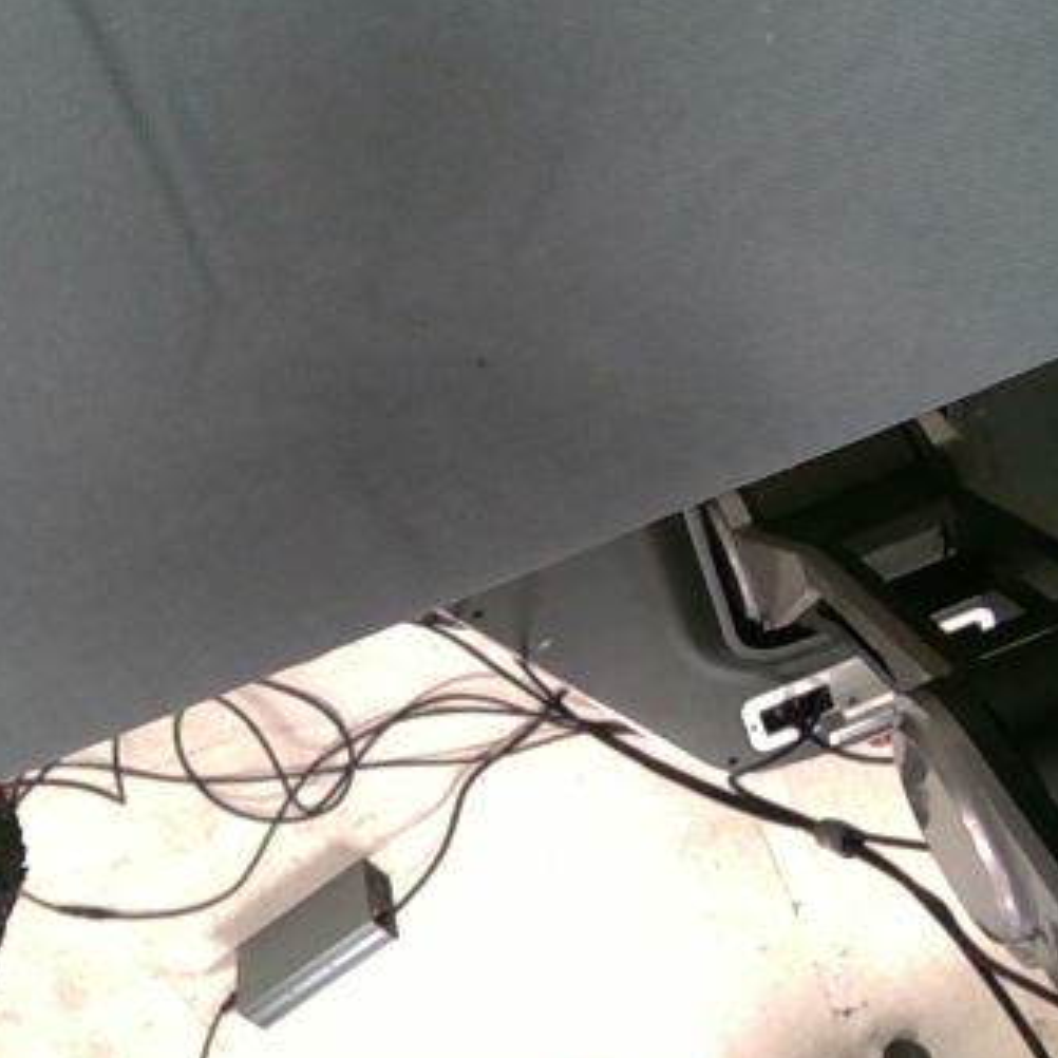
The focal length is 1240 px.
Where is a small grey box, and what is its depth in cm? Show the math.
Location: (343, 923)
Endpoints: (237, 997), (392, 887)
Apparent size = √((392 - 237)² + (997 - 887)²) = 190 px
Physical size ≈ 23.6 cm
Depth = focal length × physical size / apparent size = 1240 × 23.6 / 190 = 154.0 cm
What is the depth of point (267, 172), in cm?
17.7
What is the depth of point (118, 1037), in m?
1.554
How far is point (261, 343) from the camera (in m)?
0.190
